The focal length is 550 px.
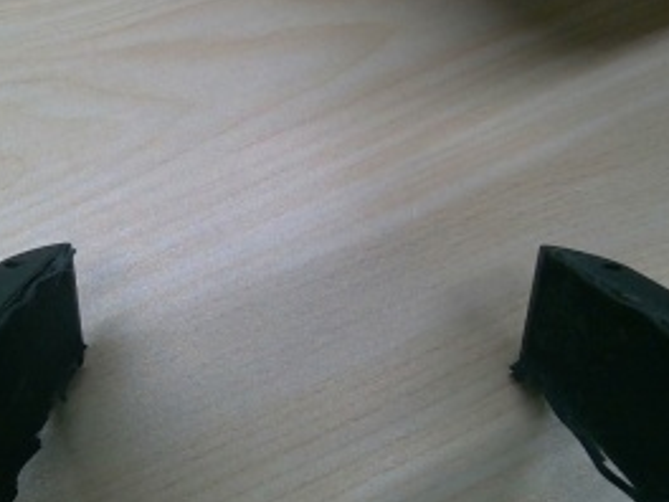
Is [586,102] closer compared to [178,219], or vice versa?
[178,219]

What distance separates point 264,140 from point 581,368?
0.079 m

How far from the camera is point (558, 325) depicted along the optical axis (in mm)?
84

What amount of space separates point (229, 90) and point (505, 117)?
0.217 ft

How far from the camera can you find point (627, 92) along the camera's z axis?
0.145 meters

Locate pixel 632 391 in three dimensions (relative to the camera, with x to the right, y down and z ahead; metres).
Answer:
(0.035, 0.017, 0.072)

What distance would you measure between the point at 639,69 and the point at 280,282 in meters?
0.108

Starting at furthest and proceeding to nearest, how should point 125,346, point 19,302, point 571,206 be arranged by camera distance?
point 571,206 > point 125,346 > point 19,302

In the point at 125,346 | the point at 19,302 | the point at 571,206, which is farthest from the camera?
the point at 571,206

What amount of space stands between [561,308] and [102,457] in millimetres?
78

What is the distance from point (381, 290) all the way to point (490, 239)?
0.088 ft

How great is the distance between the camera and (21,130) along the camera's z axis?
0.389 ft

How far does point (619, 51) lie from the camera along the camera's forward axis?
15.2 centimetres

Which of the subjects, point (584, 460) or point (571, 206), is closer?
point (584, 460)

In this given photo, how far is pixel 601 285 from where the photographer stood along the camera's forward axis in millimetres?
76

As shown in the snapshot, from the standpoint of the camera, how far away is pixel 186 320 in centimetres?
10.5

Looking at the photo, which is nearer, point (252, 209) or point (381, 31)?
point (252, 209)

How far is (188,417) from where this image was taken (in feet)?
0.318

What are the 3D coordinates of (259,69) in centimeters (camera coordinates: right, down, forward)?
(-1.9, -4.5, 13.5)

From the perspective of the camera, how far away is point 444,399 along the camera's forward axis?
106 millimetres

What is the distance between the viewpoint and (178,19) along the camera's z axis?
0.458 ft

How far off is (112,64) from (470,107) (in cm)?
8.8

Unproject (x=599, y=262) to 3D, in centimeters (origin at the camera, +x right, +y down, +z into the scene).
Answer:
(3.7, 0.2, 8.3)
